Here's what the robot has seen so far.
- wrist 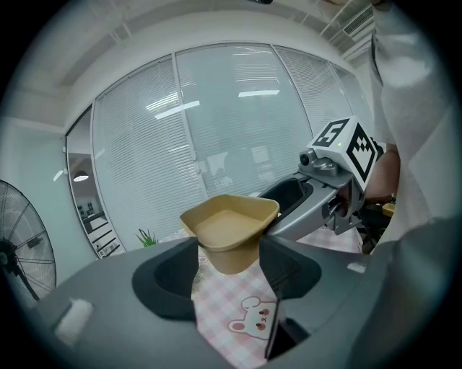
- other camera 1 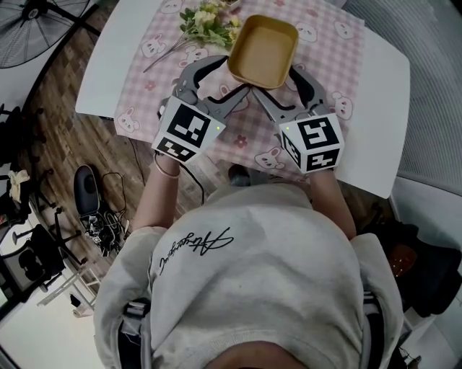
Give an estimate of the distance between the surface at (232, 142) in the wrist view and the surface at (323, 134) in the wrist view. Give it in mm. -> 736
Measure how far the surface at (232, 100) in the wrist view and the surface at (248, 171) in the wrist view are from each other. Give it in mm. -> 600
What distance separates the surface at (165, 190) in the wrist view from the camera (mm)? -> 803
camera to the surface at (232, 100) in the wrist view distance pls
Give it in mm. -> 766
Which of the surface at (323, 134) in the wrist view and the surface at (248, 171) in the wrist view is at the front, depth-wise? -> surface at (323, 134) in the wrist view
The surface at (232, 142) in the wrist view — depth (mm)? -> 811
